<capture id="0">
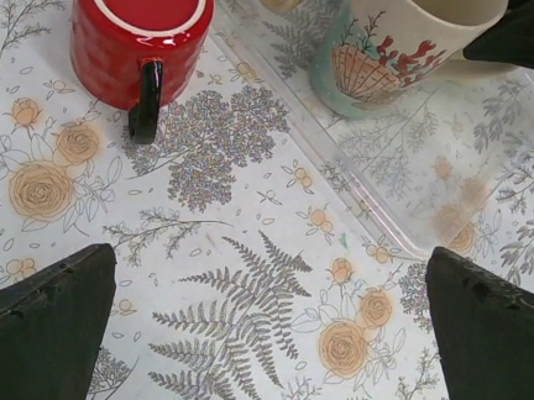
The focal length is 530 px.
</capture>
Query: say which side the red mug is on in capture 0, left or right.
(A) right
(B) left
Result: B
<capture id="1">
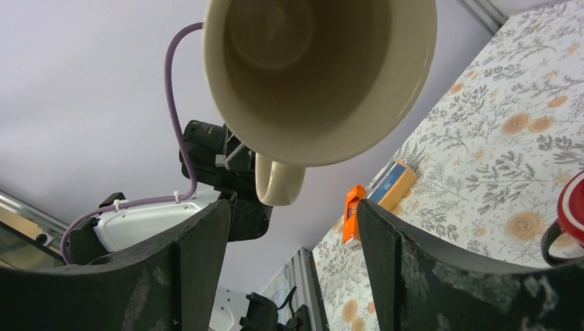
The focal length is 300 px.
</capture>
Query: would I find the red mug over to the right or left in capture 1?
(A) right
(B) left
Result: A
